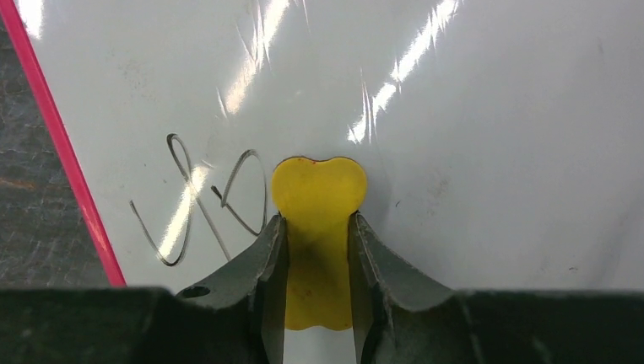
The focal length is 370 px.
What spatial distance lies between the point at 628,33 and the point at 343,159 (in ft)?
0.405

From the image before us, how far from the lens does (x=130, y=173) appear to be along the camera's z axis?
15.4 centimetres

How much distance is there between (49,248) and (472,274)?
28.9 cm

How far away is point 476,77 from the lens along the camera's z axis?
149 millimetres

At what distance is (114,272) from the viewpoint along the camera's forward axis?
16.0 cm

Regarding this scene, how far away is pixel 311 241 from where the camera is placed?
141 millimetres

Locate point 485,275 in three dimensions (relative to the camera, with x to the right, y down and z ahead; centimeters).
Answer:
(8.1, 4.7, 17.9)

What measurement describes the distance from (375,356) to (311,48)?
0.117 metres

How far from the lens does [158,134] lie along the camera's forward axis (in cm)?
15.2

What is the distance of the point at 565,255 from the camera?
0.168 metres

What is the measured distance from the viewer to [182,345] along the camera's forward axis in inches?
1.56

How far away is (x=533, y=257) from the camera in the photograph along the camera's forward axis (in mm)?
177

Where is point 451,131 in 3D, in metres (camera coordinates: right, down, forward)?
(0.055, -0.022, 0.154)

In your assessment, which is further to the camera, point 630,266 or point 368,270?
point 630,266

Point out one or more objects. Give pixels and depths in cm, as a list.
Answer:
- eraser (318,189): 13.8 cm
- scribbles (199,206): 15.8 cm

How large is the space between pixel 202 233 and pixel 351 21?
0.358ft

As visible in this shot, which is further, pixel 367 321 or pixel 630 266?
pixel 630 266

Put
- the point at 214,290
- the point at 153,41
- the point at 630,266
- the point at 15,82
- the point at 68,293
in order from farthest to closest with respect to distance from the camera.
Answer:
the point at 15,82
the point at 630,266
the point at 153,41
the point at 214,290
the point at 68,293
